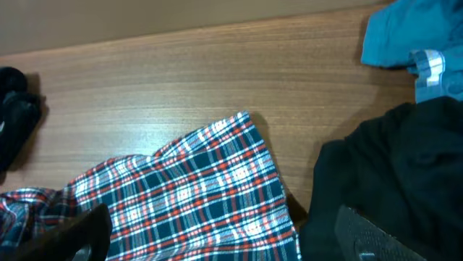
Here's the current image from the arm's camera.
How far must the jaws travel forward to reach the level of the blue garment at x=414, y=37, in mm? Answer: 222 millimeters
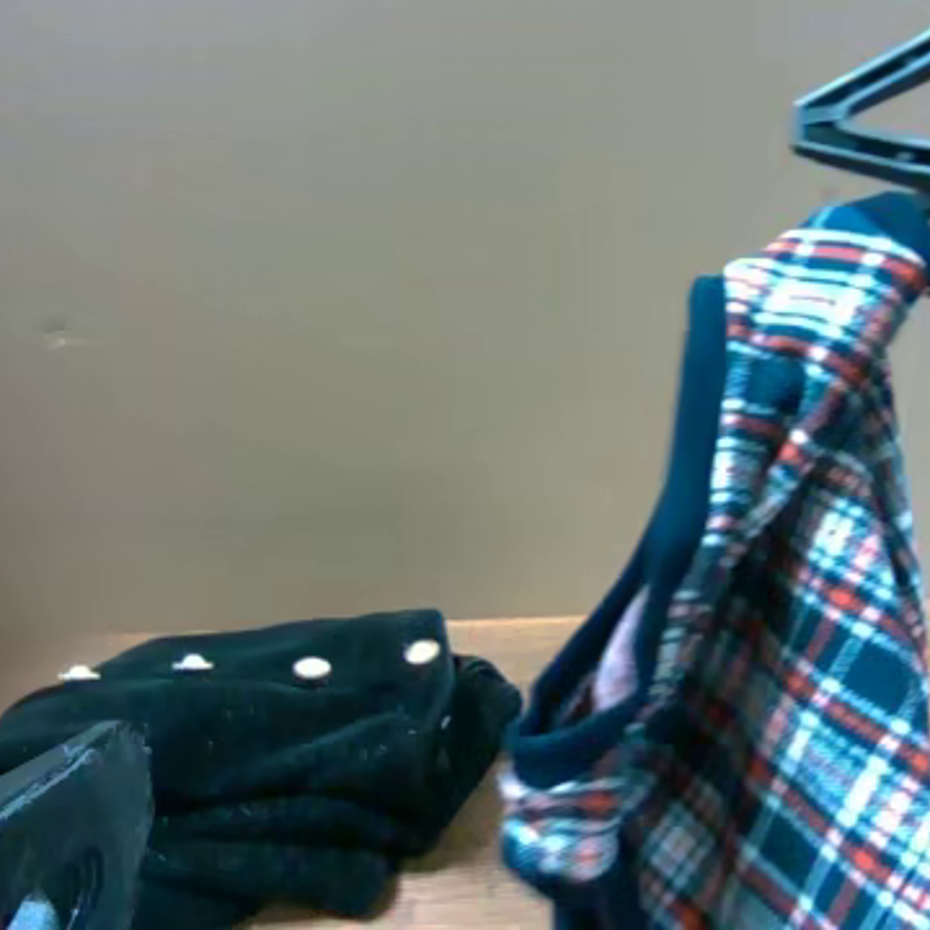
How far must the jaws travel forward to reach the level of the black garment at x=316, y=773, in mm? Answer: 268 millimeters
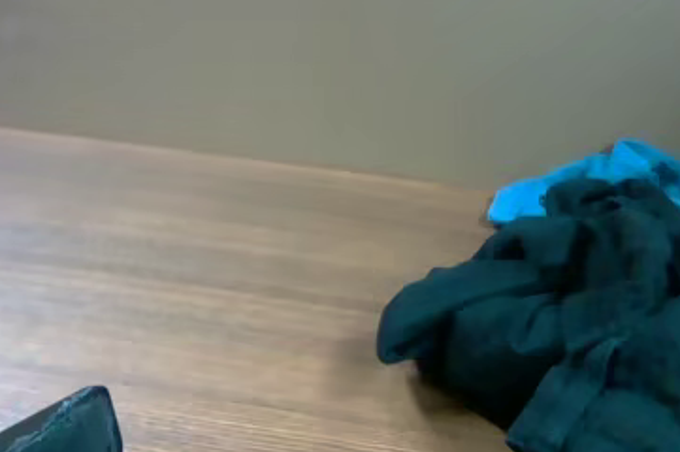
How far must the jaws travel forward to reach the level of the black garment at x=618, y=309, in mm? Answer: 156 millimeters
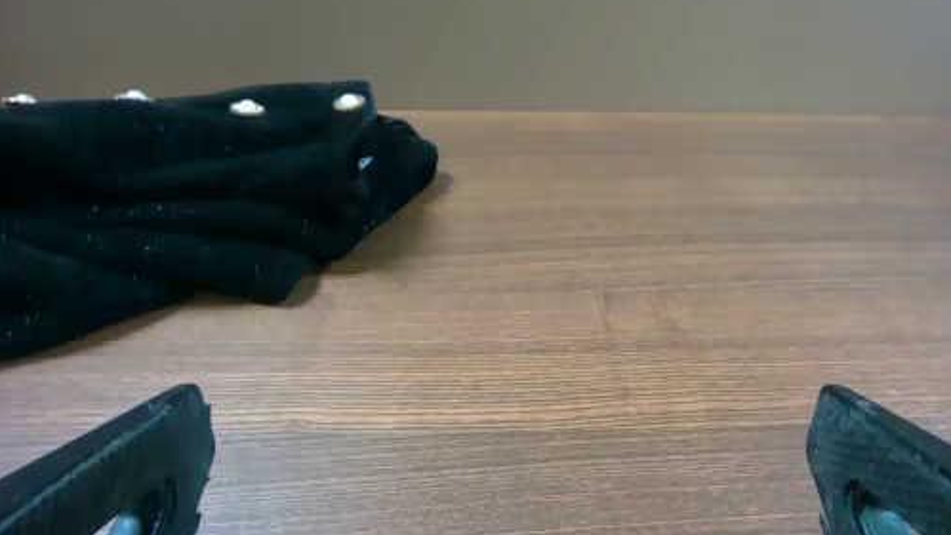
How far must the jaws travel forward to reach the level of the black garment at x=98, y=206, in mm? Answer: 233 millimeters
